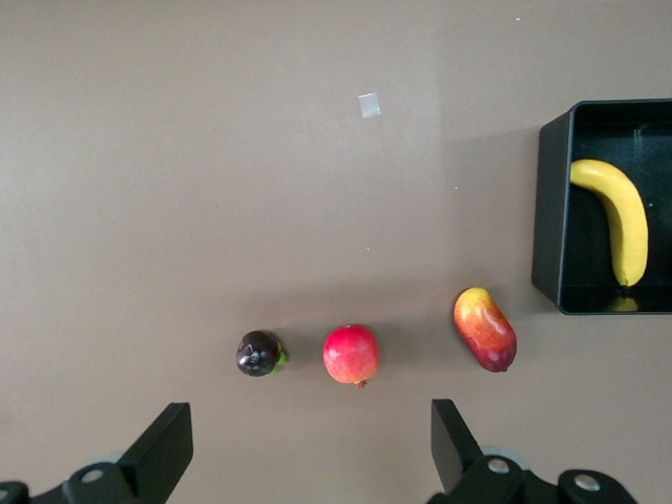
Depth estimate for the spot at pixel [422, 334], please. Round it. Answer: 59 cm
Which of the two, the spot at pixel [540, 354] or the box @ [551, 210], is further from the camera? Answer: The spot at pixel [540, 354]
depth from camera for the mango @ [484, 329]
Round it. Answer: 53 cm
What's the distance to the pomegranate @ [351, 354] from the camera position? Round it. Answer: 53 cm
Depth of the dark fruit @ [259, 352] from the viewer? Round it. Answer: 55 cm
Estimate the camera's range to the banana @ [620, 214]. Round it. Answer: 52 cm
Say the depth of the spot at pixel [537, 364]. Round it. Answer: 59 cm
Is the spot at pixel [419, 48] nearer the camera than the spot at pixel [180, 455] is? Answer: No
